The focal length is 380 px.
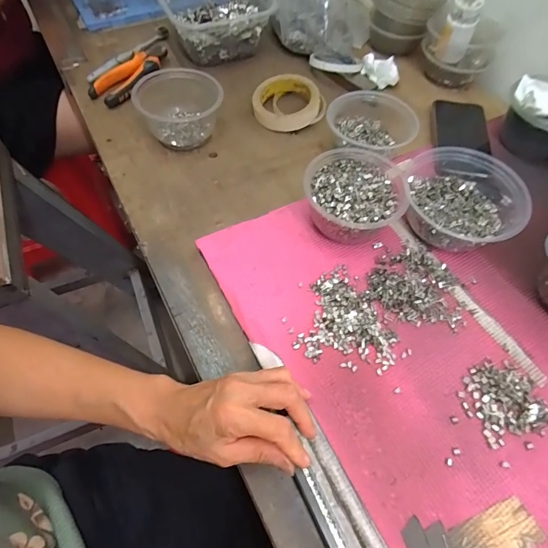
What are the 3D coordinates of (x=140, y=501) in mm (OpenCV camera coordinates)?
(-169, 288, 479)

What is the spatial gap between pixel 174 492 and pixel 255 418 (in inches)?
12.86

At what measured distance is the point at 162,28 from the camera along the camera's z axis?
648 millimetres

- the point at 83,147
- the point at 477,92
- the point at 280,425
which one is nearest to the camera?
the point at 280,425

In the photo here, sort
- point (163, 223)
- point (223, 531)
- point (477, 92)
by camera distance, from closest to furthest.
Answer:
point (163, 223)
point (223, 531)
point (477, 92)

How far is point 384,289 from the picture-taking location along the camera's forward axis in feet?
1.355

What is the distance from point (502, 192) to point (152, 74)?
1.610 feet

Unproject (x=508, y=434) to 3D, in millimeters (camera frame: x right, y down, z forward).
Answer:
(213, 147, 345)

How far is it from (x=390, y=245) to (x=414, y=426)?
20.2cm

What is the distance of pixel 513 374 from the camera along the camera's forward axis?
0.372m

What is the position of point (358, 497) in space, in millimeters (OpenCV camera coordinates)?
(72, 189, 320)

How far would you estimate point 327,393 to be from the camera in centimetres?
36.0

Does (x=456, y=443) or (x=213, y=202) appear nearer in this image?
(x=456, y=443)

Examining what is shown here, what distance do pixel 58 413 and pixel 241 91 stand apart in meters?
0.531

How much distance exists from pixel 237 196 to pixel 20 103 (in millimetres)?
605

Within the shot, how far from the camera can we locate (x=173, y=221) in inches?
18.33

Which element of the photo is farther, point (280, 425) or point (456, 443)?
point (456, 443)

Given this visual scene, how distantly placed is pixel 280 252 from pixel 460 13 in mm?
440

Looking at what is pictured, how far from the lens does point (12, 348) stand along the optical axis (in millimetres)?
337

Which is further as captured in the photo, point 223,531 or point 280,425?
point 223,531

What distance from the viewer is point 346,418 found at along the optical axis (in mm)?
351

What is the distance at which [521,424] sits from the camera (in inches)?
13.73

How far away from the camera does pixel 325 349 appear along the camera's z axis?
1.250 ft
